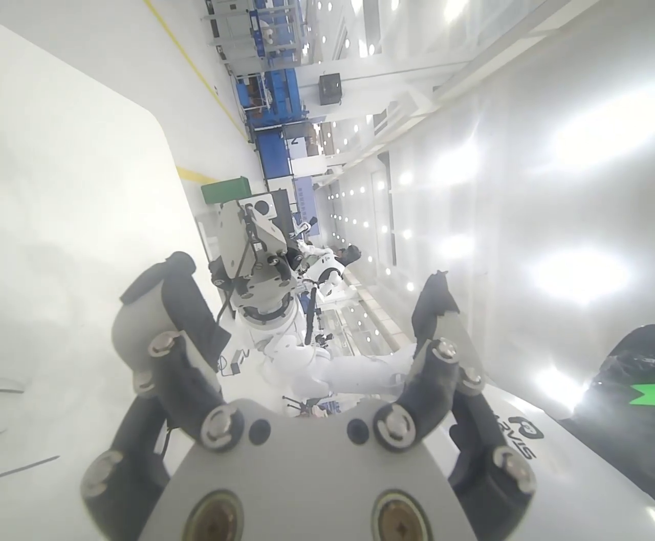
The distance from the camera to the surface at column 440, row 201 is 415.2 centimeters.
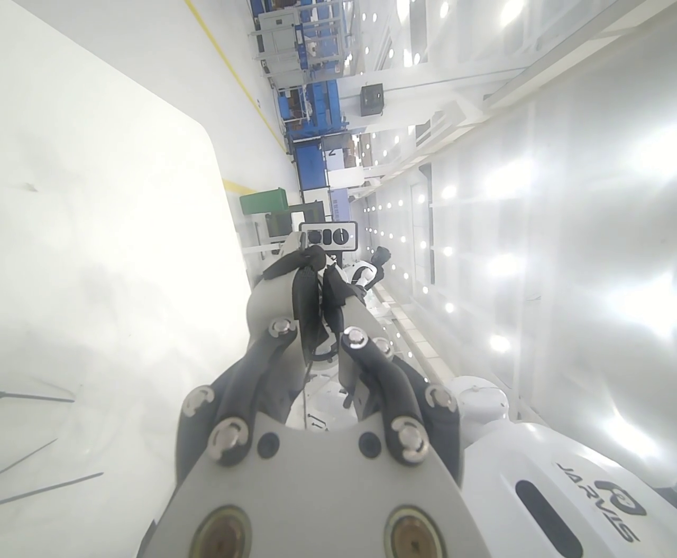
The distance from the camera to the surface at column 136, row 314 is 33.3 centimeters.
